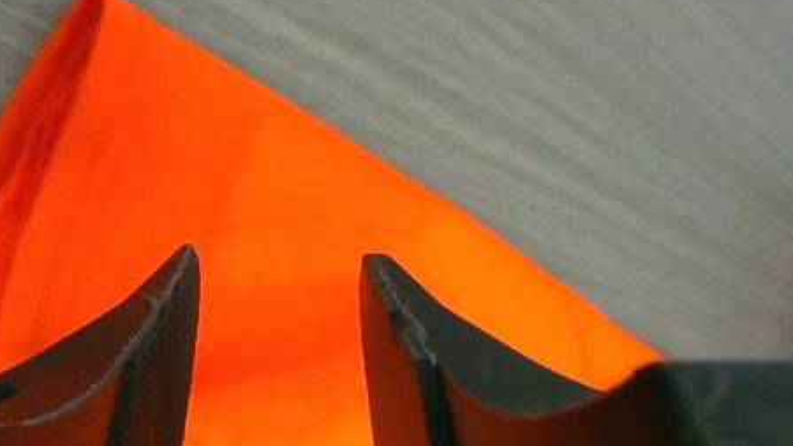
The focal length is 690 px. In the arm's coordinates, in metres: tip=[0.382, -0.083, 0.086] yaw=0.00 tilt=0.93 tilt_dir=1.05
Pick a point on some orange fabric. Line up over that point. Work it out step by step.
Orange fabric: pixel (134, 147)
Where the gripper would land: (158, 217)
Error right in the picture ≈ -0.007 m
Error up in the picture ≈ 0.021 m
Picture right, in the arm's axes = (cos(yaw), sin(yaw)) = (cos(0.00), sin(0.00)) = (1.000, 0.000)
Picture up, in the arm's axes = (-sin(yaw), cos(yaw)) = (0.000, 1.000)
Move = error right * picture right + error up * picture up = -0.007 * (1.000, 0.000) + 0.021 * (0.000, 1.000) = (-0.007, 0.021) m
Goal = tip + move = (0.382, -0.083) + (-0.007, 0.021) = (0.375, -0.062) m
Length of the move = sqrt((-0.007)^2 + 0.021^2) = 0.022 m
Already lined up (within 0.02 m)? 0.022 >= 0.02, so no
